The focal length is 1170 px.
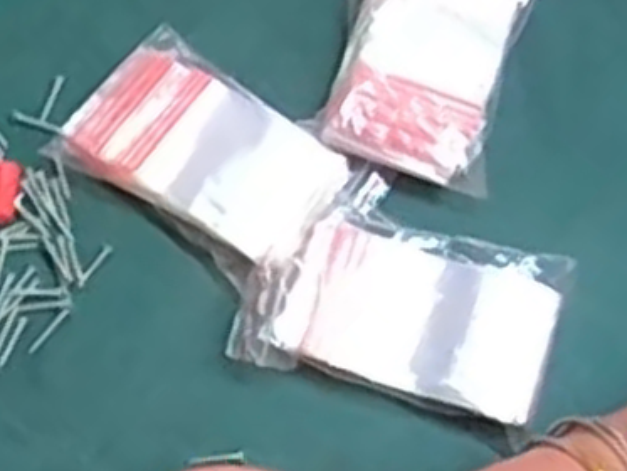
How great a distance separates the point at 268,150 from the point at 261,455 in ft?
0.369

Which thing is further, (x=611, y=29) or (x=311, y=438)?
(x=611, y=29)

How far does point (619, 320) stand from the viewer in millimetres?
446

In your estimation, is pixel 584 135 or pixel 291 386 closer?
pixel 291 386

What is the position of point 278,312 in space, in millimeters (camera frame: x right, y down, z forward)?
(-13, 27, 418)

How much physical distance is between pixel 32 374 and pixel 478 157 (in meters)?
0.184

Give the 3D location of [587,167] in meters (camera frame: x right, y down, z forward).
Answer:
(0.106, -0.026, 0.458)

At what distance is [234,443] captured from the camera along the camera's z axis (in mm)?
419

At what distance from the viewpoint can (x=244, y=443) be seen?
0.419m

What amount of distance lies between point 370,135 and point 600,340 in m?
0.116

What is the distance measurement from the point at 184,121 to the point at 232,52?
0.143 feet

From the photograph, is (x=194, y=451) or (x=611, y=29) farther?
(x=611, y=29)

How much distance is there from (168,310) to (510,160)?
142mm

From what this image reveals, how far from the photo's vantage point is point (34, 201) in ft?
1.466

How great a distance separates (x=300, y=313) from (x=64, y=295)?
0.089m

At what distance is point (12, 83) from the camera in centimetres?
47.0

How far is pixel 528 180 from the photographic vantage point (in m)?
0.452

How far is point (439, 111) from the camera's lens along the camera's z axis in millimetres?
444

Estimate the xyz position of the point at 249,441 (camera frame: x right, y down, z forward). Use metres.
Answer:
(-0.023, 0.073, 0.419)

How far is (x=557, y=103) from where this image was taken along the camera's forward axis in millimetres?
468

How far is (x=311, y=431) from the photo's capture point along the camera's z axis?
1.377 feet
